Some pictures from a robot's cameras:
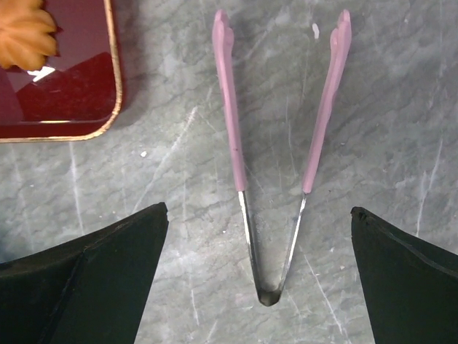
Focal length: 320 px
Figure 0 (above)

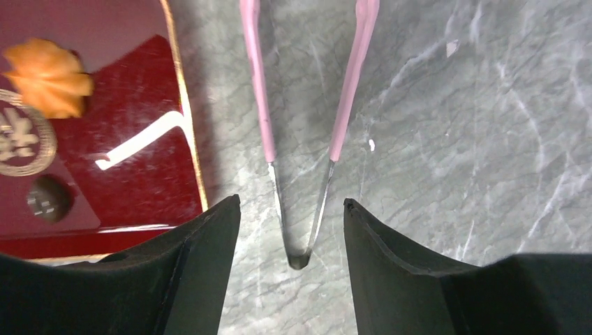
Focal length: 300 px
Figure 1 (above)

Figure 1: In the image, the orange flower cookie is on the left.
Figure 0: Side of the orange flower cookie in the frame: left.
